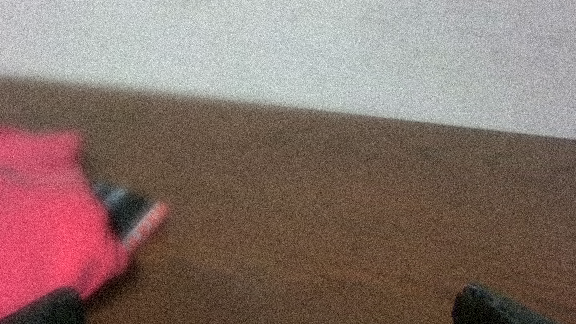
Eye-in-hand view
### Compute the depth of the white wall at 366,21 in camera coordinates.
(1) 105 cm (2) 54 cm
2

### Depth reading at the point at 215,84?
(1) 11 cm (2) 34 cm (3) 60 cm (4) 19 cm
3

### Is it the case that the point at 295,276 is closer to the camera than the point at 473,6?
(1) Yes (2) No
1

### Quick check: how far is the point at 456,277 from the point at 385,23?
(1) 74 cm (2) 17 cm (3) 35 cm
3

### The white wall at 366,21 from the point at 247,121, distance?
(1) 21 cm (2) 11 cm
1

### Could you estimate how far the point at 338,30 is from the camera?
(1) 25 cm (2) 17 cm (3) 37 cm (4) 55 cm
4

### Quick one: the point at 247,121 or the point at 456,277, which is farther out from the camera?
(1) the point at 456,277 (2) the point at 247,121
2

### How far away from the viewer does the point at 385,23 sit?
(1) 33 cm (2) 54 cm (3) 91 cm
2

